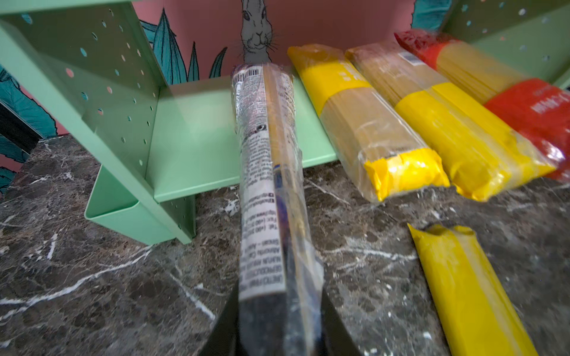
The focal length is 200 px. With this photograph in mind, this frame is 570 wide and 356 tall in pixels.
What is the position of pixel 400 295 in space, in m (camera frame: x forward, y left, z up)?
(0.252, -0.153, -0.146)

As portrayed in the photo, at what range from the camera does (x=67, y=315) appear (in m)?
0.249

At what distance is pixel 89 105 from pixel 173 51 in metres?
0.318

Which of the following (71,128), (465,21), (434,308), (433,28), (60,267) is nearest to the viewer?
(71,128)

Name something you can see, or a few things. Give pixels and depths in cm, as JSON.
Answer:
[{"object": "shelf", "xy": [191, 133], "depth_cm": 24.7}]

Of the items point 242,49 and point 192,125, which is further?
point 242,49

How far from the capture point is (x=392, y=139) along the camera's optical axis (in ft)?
0.595

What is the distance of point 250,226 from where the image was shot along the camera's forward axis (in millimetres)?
74

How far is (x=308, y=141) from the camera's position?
0.235 metres

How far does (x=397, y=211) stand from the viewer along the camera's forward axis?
1.045 ft

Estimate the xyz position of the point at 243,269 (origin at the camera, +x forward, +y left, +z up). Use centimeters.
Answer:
(6.9, 1.2, -3.1)

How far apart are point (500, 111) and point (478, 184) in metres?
0.115

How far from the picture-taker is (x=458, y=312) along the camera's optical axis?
219mm

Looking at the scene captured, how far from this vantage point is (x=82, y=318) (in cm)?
24.6

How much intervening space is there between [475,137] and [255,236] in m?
0.229

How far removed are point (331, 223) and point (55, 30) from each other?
332mm

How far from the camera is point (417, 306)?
0.245 metres

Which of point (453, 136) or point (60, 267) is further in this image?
point (60, 267)
